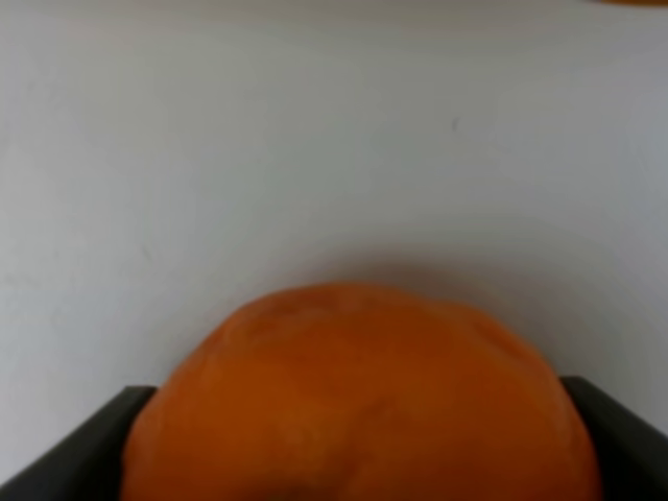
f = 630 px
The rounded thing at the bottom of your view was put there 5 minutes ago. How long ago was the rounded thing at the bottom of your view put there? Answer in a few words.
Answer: 5 minutes ago
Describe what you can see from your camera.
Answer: A rounded orange object fills the lower part of the view, with dark gripper fingers on either side of it. Behind it is a plain, pale grey surface with a few faint marks. A sliver of something else orange shows at the top right edge.
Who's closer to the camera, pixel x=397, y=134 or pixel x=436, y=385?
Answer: Pixel x=436, y=385 is nearer the lens.
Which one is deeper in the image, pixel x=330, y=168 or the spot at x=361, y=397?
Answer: It would be pixel x=330, y=168.
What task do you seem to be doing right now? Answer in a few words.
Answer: Grasping or holding something
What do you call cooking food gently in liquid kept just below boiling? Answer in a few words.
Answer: Simmering
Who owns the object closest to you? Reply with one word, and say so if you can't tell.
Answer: Unknown
